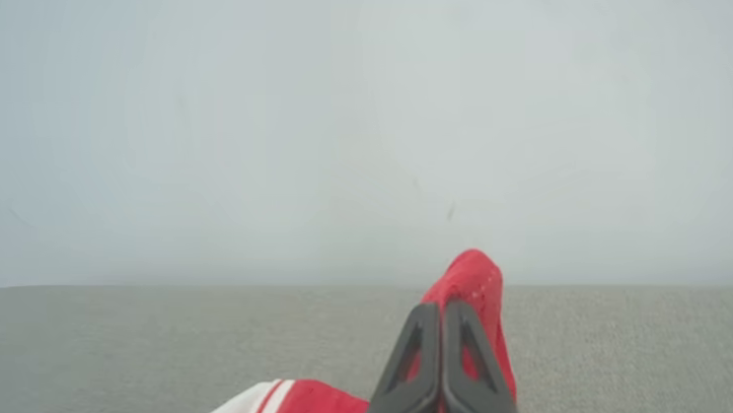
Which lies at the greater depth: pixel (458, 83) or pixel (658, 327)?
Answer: pixel (458, 83)
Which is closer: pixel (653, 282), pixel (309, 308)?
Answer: pixel (309, 308)
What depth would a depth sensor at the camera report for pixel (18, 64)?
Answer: about 599 mm
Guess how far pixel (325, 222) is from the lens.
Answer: about 547 mm
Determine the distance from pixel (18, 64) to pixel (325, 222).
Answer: about 363 mm
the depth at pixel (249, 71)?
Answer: about 505 mm
